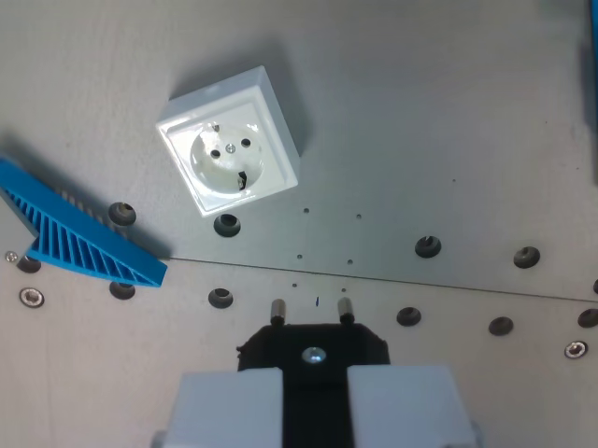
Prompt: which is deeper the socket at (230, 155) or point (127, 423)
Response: point (127, 423)

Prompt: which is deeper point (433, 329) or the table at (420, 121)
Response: point (433, 329)

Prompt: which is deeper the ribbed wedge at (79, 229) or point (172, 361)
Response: point (172, 361)

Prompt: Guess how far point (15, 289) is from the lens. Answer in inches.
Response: 16 in

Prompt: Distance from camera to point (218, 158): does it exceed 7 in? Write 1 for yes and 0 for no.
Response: 1

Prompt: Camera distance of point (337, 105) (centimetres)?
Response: 34 cm

